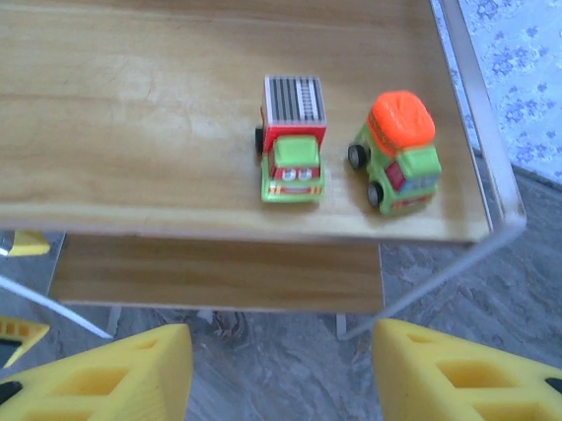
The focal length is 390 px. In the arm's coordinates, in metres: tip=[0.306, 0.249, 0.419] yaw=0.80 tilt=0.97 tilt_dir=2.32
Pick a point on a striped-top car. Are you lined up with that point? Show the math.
Striped-top car: pixel (289, 137)
Where the gripper would land if it went straight down: (258, 403)
Gap right in the picture: about 0.007 m
Gap up in the picture: about 0.089 m
Picture right, in the arm's axes = (cos(yaw), sin(yaw)) = (cos(0.80), sin(0.80)) = (0.697, 0.717)
Picture up, in the arm's axes = (-sin(yaw), cos(yaw)) = (-0.717, 0.697)
Move = gap right * picture right + gap up * picture up = 0.007 * (0.697, 0.717) + 0.089 * (-0.717, 0.697) = (-0.059, 0.067) m
Goal = tip + move = (0.306, 0.249) + (-0.059, 0.067) = (0.247, 0.316) m
Length of the move = sqrt((-0.059)^2 + 0.067^2) = 0.089 m
Lined up (within 0.02 m)? 0.089 >= 0.02, so no
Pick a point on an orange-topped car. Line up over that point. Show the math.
Orange-topped car: pixel (393, 145)
Where the gripper would land if it went straight down: (258, 403)
Gap right in the picture: about 0.053 m
Gap up in the picture: about 0.088 m
Picture right, in the arm's axes = (cos(yaw), sin(yaw)) = (cos(0.80), sin(0.80)) = (0.697, 0.717)
Picture up, in the arm's axes = (-sin(yaw), cos(yaw)) = (-0.717, 0.697)
Move = gap right * picture right + gap up * picture up = 0.053 * (0.697, 0.717) + 0.088 * (-0.717, 0.697) = (-0.026, 0.099) m
Goal = tip + move = (0.306, 0.249) + (-0.026, 0.099) = (0.280, 0.348) m
Length of the move = sqrt((-0.026)^2 + 0.099^2) = 0.102 m
Lined up before the move (within 0.02 m)? 0.102 >= 0.02, so no
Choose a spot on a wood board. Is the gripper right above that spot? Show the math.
Wood board: pixel (103, 268)
Where the gripper would land if it went straight down: (258, 403)
Gap right in the picture: about -0.141 m
Gap up in the picture: about 0.099 m
Picture right, in the arm's axes = (cos(yaw), sin(yaw)) = (cos(0.80), sin(0.80)) = (0.697, 0.717)
Picture up, in the arm's axes = (-sin(yaw), cos(yaw)) = (-0.717, 0.697)
Move = gap right * picture right + gap up * picture up = -0.141 * (0.697, 0.717) + 0.099 * (-0.717, 0.697) = (-0.169, -0.032) m
Goal = tip + move = (0.306, 0.249) + (-0.169, -0.032) = (0.137, 0.217) m
Length of the move = sqrt((-0.169)^2 + (-0.032)^2) = 0.172 m
Lined up (within 0.02 m)? 0.172 >= 0.02, so no
